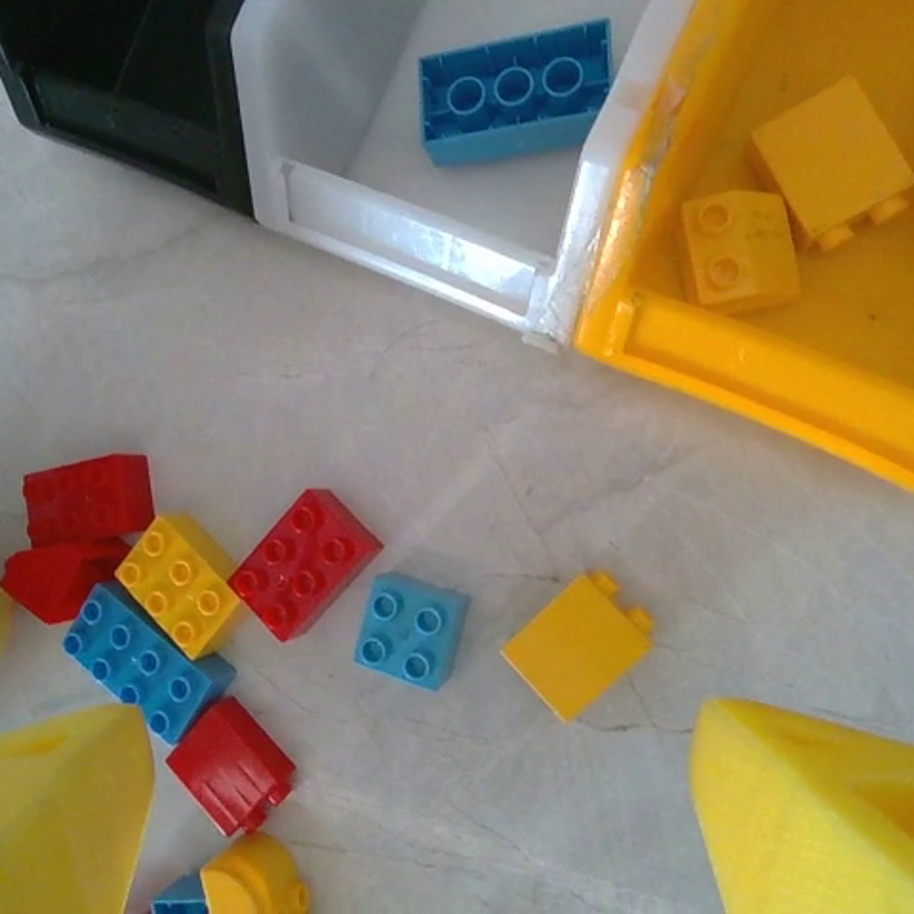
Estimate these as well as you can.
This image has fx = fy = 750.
If the gripper stays perfectly still, does the yellow-orange plastic brick at x=581, y=642 have to move to the right to line up with it?
No.
Answer left or right: which side of the blue plastic studded brick at x=518, y=96 is the hand on in the photo?
Left.
Does a forward move of 10 in take the gripper's fingertips past the blue plastic studded brick at x=518, y=96?
Yes.
Regarding the picture, is the yellow-orange plastic brick at x=581, y=642 down or up from the blue plastic studded brick at x=518, y=96?
Down.
Will moving the gripper forward by 2 in overshoot the yellow-orange plastic brick at x=581, y=642 at the fingertips?
No.
